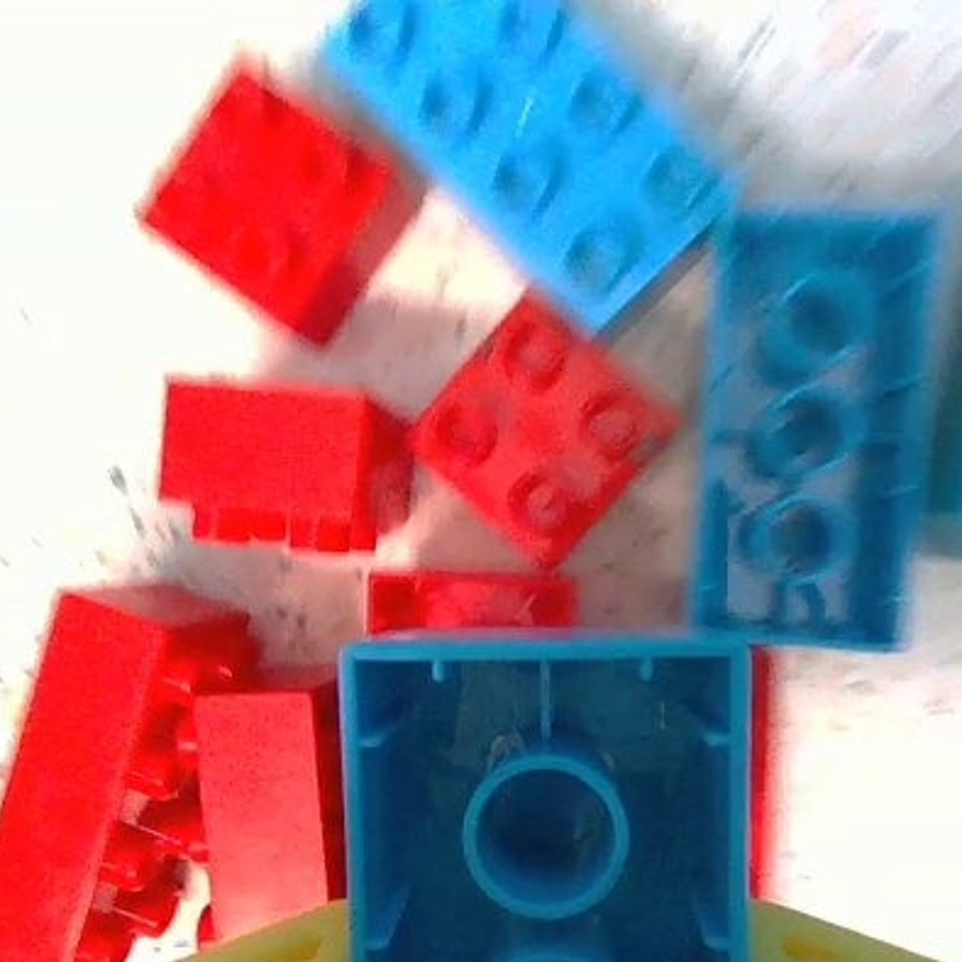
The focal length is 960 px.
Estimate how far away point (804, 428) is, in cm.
14.2
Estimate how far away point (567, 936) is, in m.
0.078
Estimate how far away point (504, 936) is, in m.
0.080
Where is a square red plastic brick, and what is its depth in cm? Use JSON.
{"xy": [540, 428], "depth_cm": 14.7}
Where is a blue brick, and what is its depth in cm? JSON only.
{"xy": [821, 303], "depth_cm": 14.0}
